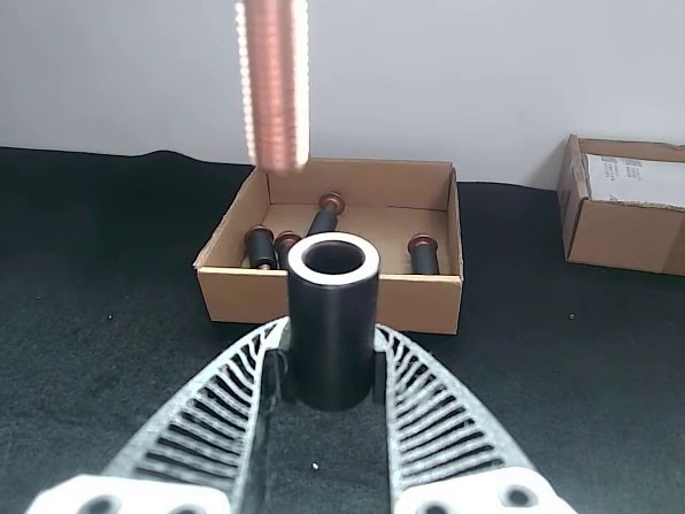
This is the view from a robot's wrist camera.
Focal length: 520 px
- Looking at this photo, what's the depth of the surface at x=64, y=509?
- Close to 7.2 cm.
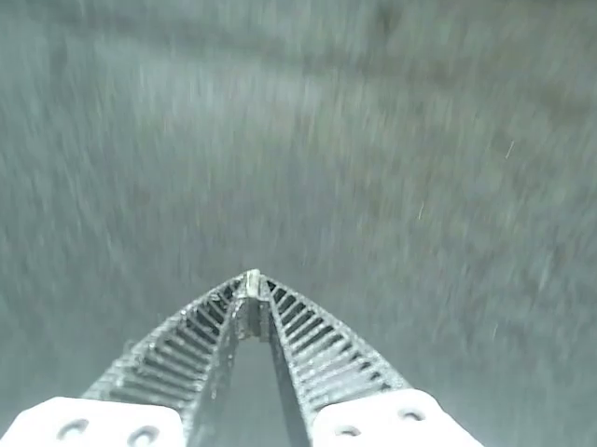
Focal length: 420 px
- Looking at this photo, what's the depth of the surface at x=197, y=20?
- Close to 16.1 cm.
